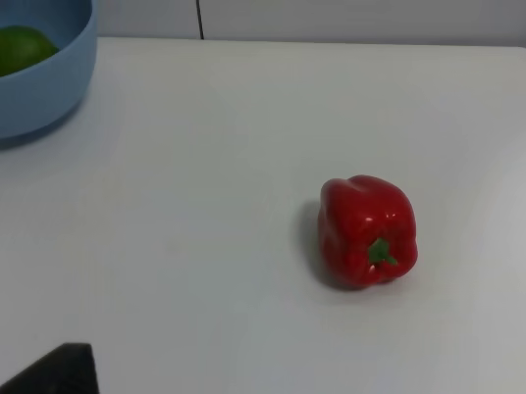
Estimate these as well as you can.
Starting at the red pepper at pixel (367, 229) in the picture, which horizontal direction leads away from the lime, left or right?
right
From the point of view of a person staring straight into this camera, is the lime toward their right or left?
right
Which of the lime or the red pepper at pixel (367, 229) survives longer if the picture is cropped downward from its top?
the red pepper
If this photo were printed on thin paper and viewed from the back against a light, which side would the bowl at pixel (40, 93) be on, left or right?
right
